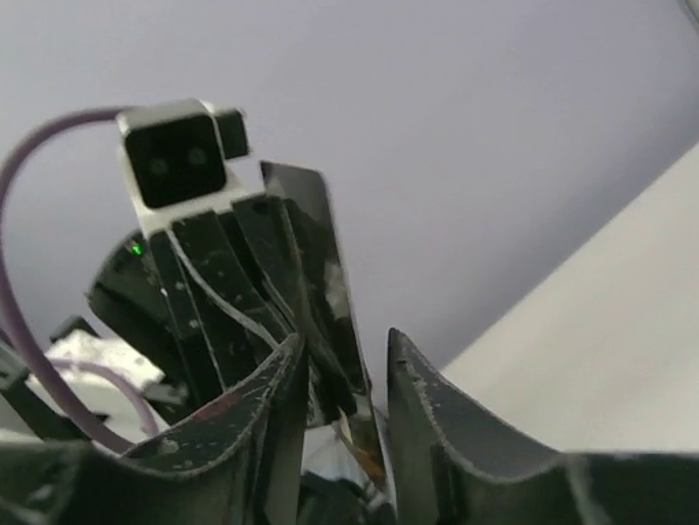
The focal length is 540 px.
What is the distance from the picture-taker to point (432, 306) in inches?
32.20

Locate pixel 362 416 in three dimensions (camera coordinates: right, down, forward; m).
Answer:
(0.004, 0.042, 0.146)

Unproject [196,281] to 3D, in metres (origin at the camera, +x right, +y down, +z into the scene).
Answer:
(-0.062, 0.008, 0.219)

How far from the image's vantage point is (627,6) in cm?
72.8

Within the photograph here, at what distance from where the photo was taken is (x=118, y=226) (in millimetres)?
740

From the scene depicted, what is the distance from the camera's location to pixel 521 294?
2.709 feet

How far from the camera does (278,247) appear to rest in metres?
0.214

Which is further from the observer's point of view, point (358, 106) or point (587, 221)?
point (587, 221)

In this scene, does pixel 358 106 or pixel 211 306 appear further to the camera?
pixel 358 106

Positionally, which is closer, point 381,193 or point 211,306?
point 211,306

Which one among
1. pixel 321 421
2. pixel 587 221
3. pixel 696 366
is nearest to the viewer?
pixel 321 421

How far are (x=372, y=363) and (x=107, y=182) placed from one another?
459 mm

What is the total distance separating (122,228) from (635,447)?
2.170 feet

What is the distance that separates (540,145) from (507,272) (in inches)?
7.54

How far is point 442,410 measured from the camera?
0.296 ft

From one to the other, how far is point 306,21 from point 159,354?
20.77 inches

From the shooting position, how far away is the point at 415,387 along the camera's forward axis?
10.2 cm

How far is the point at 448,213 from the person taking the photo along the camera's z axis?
782 millimetres

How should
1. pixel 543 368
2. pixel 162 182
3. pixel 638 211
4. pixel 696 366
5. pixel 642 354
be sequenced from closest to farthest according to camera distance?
pixel 162 182 < pixel 696 366 < pixel 642 354 < pixel 543 368 < pixel 638 211

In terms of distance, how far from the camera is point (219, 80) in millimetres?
707

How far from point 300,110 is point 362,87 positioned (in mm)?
89

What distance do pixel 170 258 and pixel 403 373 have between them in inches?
5.99

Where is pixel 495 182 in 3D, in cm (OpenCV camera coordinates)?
(21.2, -11.5, 77.7)
